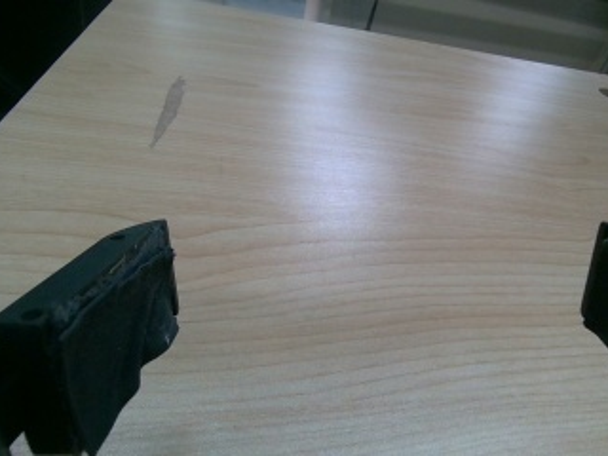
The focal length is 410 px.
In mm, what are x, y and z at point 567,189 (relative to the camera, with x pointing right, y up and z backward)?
(176, 26, -261)

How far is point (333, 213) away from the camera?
20.2 cm

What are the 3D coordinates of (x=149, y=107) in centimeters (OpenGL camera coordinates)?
(-9.1, 7.2, -25.2)

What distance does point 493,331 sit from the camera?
0.159 m

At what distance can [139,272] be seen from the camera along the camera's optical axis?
7.5cm

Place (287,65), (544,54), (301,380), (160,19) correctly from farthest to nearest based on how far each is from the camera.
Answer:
(544,54) > (160,19) > (287,65) > (301,380)

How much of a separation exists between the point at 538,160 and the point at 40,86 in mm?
327

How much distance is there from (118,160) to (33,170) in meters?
0.035

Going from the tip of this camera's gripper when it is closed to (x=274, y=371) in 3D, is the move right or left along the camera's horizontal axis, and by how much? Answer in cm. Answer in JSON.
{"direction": "left", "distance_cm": 2.8}

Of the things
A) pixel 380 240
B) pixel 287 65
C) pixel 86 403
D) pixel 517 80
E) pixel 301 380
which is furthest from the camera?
pixel 517 80

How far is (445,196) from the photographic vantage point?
0.229 meters

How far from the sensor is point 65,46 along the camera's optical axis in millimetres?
1117

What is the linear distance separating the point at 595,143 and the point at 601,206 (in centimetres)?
11.5

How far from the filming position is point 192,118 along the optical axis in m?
0.250

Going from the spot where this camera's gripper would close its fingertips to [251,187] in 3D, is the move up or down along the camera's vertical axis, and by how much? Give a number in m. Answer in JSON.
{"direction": "up", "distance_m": 0.022}

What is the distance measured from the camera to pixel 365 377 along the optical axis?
0.136m

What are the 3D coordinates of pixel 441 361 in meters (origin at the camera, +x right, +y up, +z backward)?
(0.050, -0.048, -0.145)

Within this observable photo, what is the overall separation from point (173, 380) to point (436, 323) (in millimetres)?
96

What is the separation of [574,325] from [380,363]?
3.68 inches

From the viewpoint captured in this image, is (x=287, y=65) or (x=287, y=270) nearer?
(x=287, y=270)

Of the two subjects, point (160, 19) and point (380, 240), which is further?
point (160, 19)

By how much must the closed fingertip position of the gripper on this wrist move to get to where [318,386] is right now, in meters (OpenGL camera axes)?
(-0.014, -0.049, -0.021)

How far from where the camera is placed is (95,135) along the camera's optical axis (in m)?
0.220

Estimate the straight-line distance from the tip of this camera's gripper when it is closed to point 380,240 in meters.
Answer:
0.083

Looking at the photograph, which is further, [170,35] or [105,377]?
[170,35]

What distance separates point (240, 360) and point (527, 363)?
106 mm

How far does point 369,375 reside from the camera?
0.137 meters
